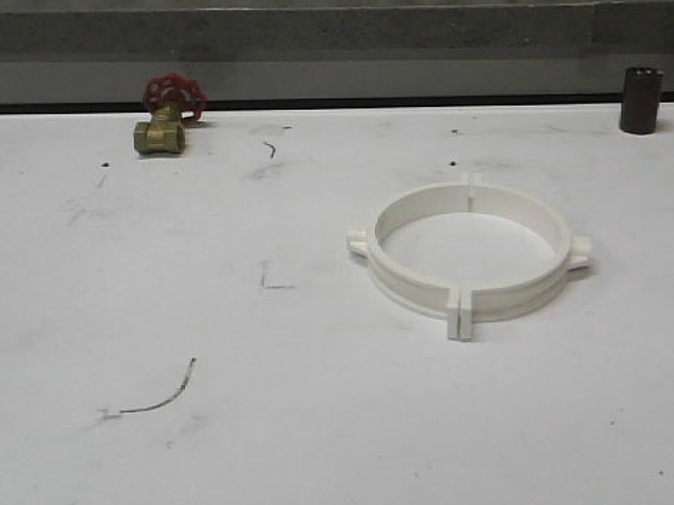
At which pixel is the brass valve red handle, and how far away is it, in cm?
(177, 99), 59.9 cm
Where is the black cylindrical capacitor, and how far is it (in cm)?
(641, 87), 57.4 cm
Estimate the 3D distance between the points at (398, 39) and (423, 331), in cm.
32.8
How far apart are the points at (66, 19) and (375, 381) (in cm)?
46.9
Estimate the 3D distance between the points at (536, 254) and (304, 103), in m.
0.315
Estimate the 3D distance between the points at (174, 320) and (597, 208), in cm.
28.0
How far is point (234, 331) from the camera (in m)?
0.367
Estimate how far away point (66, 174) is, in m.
0.543
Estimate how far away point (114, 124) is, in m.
0.631
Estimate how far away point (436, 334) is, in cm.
36.5
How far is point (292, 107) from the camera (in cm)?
66.4
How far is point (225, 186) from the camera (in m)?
0.521
